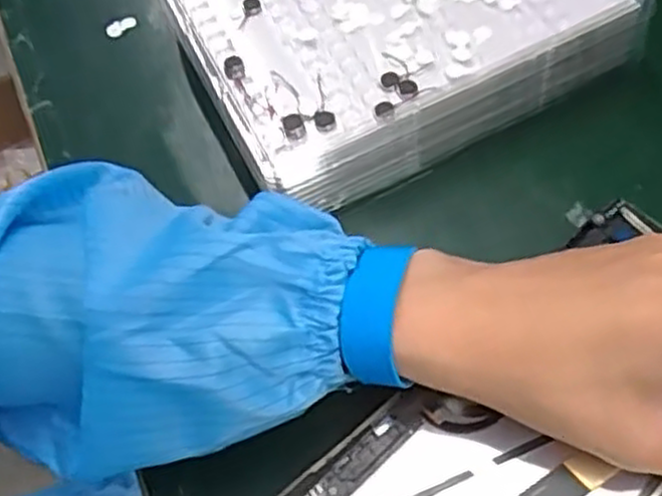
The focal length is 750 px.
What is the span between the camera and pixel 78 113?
1.405 ft

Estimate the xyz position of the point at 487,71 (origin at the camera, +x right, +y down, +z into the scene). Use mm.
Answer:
(75, -84, 346)

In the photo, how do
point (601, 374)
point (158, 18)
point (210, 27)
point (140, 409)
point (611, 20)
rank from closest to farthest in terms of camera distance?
point (601, 374), point (140, 409), point (611, 20), point (210, 27), point (158, 18)

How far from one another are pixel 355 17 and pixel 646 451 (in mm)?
247

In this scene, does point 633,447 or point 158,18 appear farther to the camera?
point 158,18

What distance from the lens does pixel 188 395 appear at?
0.26 m

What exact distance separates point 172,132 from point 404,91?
131 mm

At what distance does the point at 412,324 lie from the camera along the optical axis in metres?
0.26

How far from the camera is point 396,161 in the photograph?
14.12 inches

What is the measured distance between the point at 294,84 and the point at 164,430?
17.0 centimetres

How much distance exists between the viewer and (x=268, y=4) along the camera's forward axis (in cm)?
39.1

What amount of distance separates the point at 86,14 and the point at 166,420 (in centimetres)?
28.9

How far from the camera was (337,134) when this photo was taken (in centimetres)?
34.8

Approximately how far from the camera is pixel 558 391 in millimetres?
244

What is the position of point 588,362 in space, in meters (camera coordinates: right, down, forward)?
(0.085, 0.038, 0.241)

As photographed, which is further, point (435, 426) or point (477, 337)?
point (435, 426)

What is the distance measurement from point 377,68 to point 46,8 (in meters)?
0.23

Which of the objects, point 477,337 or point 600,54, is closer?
point 477,337

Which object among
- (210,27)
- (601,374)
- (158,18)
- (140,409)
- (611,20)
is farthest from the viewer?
(158,18)

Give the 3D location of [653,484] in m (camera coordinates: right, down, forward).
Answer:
(0.118, 0.087, 0.268)

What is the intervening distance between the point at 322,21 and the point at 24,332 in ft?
0.65

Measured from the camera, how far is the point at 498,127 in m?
0.37

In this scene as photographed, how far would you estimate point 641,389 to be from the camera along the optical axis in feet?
0.78
